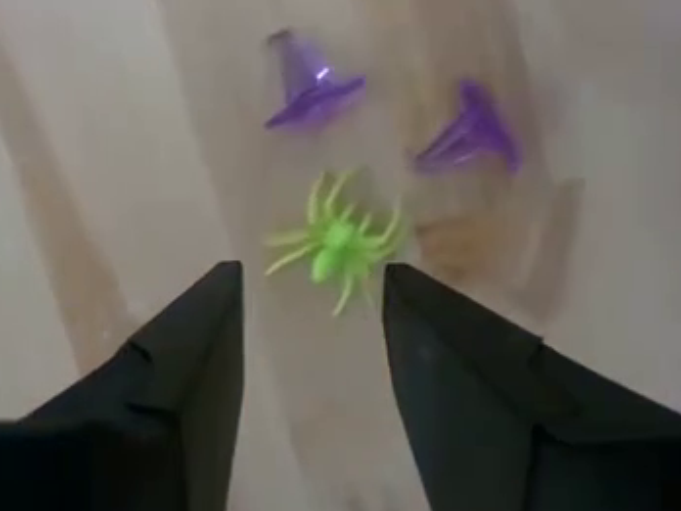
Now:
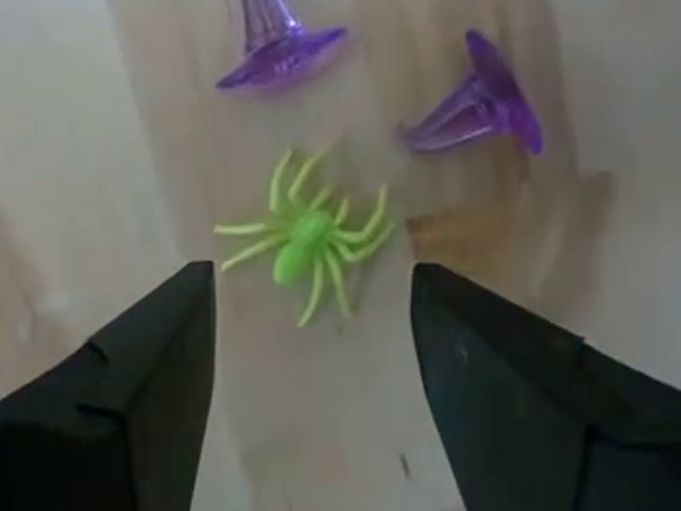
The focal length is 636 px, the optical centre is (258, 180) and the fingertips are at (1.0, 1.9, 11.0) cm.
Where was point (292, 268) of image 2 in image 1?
[327, 269]
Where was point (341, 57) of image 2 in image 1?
[362, 99]
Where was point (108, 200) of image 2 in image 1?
[177, 221]
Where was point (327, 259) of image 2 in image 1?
[355, 260]
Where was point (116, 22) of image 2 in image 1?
[181, 77]
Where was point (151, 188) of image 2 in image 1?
[212, 210]
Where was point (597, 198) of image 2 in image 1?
[568, 203]
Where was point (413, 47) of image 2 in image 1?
[417, 89]
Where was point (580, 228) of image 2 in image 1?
[555, 227]
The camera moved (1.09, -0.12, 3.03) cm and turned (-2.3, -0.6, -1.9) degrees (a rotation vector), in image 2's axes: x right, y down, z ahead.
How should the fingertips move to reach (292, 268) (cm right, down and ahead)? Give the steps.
Match in image 1: (327, 269)
Lens distortion: small
Without the rotation = (327, 269) rotated by (2.3, 0.6, 1.9) degrees = (331, 246)
Parallax in x = 331 - 292 = 39 px
Pixels from centre = 331 - 258 = 73 px
Depth = (focal length * move right - pixels from centre * move ahead) / parallax = (636 * 1.09 - 73 * 3.03) / 39 = (693.24 - 221.19) / 39 = 472.05 / 39 = 12.1 cm
Right of the camera = (x - centre x) * depth / focal length = (292 - 258) * 12.1 / 636 = 0.6 cm
Down from the camera = (y - centre y) * depth / focal length = (268 - 180) * 12.1 / 636 = 1.7 cm
Offset = (right, down, depth) - fingertips = (0.6, 1.7, 12.1) - (1.0, 1.9, 11.0) = (-0.4, -0.2, 1.1) cm
Would closing now pinch that exact spot? maybe
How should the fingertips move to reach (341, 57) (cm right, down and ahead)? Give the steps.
Match in image 1: (362, 99)
Lens distortion: small
Without the rotation = (362, 99) rotated by (2.3, 0.6, 1.9) degrees = (373, 76)
Parallax in x = 373 - 341 = 32 px
Pixels from centre = 373 - 258 = 115 px
Depth = (focal length * move right - pixels from centre * move ahead) / parallax = (636 * 1.09 - 115 * 3.03) / 32 = (693.24 - 348.45) / 32 = 344.79 / 32 = 10.8 cm
Right of the camera = (x - centre x) * depth / focal length = (341 - 258) * 10.8 / 636 = 1.4 cm
Down from the camera = (y - centre y) * depth / focal length = (57 - 180) * 10.8 / 636 = -2.1 cm
Offset = (right, down, depth) - fingertips = (1.4, -2.1, 10.8) - (1.0, 1.9, 11.0) = (0.4, -4.0, -0.2) cm
Would closing now pinch that exact spot? no
